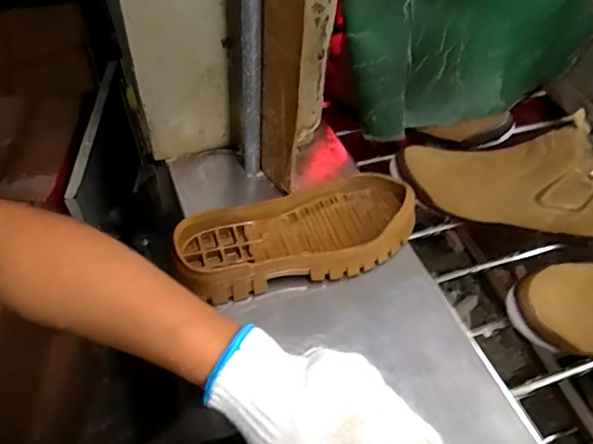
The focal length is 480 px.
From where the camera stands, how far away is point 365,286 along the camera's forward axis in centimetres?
53.6

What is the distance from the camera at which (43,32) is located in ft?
4.47

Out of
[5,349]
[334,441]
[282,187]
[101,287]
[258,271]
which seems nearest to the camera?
[334,441]

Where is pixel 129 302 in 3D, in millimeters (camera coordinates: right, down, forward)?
(-115, 56, 328)

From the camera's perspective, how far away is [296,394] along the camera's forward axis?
31.3cm

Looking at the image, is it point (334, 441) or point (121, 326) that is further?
point (121, 326)

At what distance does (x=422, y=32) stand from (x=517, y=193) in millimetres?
239

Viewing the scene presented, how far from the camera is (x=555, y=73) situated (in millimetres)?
768

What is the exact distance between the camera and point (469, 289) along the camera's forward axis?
2.801 ft

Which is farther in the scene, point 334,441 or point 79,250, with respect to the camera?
point 79,250

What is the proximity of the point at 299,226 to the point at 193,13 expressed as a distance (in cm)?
25.8

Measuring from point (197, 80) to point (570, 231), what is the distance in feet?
1.60

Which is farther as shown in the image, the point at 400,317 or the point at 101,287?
the point at 400,317

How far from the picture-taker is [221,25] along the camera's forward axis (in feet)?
1.72

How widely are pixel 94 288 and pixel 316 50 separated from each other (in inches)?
14.52

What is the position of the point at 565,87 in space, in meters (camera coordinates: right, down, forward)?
(0.423, -0.212, 0.778)

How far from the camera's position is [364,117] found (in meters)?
0.67

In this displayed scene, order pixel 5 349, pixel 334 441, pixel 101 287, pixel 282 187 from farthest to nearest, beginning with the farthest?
pixel 5 349
pixel 282 187
pixel 101 287
pixel 334 441

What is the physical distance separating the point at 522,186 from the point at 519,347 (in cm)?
33.6

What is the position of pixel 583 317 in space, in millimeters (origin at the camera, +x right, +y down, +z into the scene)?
(290, 96, 501)

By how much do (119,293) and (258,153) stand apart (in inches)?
12.48

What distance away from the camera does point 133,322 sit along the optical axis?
0.33m

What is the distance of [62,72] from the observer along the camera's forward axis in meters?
1.30
